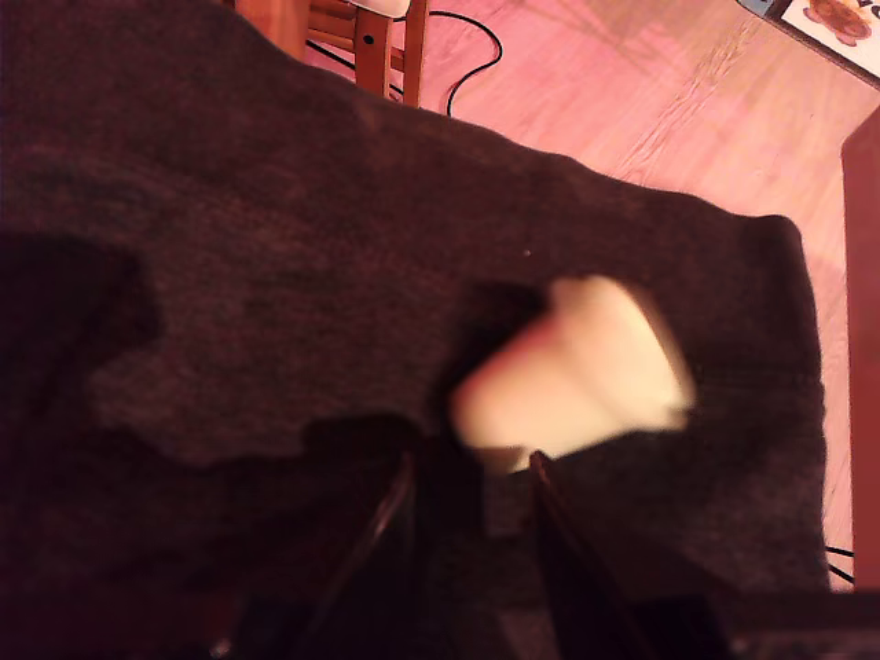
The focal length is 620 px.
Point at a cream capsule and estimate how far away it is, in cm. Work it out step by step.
Pixel: (578, 373)
Endpoints: (548, 305), (585, 448)
Apparent span = sqrt((585 - 548)^2 + (448 - 305)^2) = 148 px
Real span ≈ 3.9 cm
Distance from the camera = focal length * real span / apparent span = 620 * 3.9 / 148 = 16.3 cm
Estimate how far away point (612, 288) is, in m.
0.170
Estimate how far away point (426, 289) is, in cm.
16.1
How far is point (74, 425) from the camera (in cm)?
13.2
